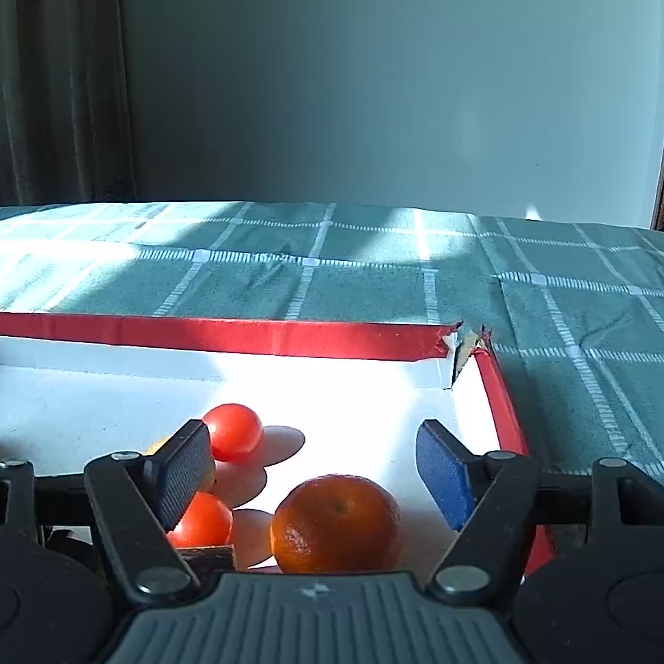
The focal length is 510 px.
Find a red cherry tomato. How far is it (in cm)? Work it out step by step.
Location: (233, 424)
Opposite edges: (227, 404), (242, 458)
Span in the image = sqrt((242 - 227)**2 + (458 - 404)**2) = 56 px
Physical span ~ 2.4 cm
Depth = focal length * physical span / span in the image = 510 * 2.4 / 56 = 21.9 cm
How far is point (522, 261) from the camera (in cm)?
41.1
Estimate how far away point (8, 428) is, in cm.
22.1
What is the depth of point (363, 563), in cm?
14.3
